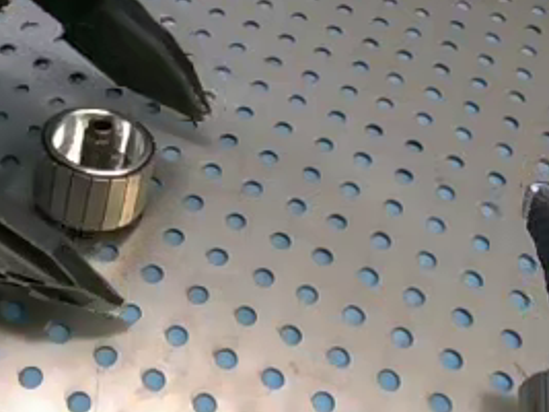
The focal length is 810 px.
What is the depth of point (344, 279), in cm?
24.4
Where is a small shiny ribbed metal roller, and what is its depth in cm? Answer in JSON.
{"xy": [93, 174], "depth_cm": 23.0}
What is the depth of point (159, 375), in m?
0.220
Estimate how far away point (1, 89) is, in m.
0.282
